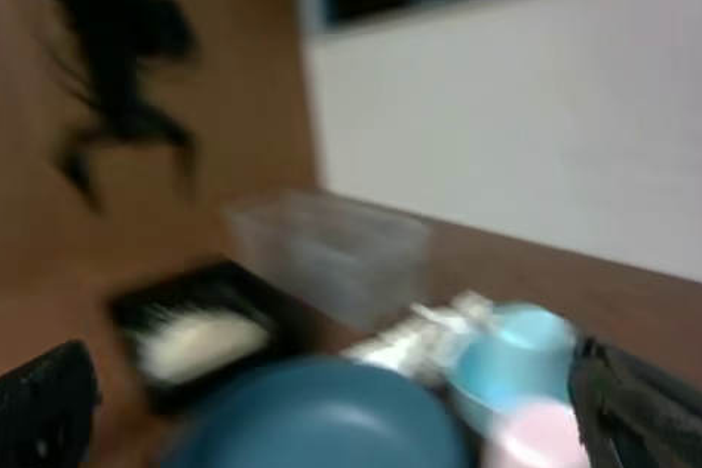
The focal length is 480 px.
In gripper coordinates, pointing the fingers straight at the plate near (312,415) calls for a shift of 0.010 meters left and 0.261 meters down.
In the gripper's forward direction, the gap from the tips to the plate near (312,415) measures 0.225 meters.
